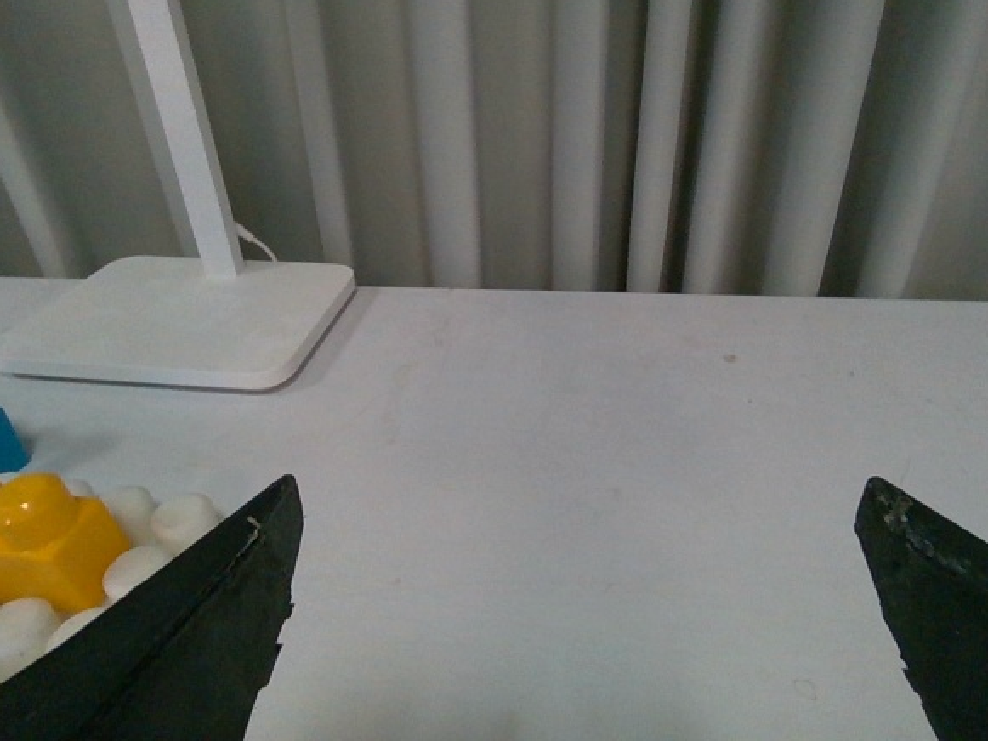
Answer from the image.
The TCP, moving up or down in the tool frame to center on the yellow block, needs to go 11.6 centimeters down.
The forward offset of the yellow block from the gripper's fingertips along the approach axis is 9.9 centimeters.
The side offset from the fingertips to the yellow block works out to 18.0 centimeters to the left.
